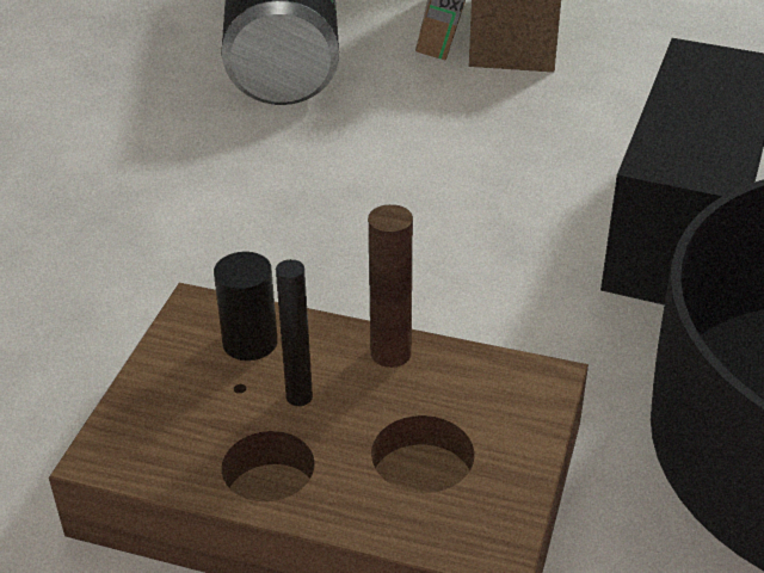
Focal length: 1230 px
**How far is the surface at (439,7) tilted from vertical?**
0 deg

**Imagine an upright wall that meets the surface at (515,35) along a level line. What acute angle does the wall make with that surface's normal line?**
90 deg

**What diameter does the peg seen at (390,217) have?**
13 millimetres

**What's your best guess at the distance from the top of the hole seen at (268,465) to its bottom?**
15 millimetres

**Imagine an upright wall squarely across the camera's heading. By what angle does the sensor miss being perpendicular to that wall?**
50 deg

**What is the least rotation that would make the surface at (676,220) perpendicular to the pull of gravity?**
90 deg

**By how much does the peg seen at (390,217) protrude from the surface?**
56 millimetres

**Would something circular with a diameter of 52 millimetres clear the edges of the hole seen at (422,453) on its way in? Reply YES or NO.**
NO

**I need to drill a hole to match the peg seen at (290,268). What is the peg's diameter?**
8 millimetres

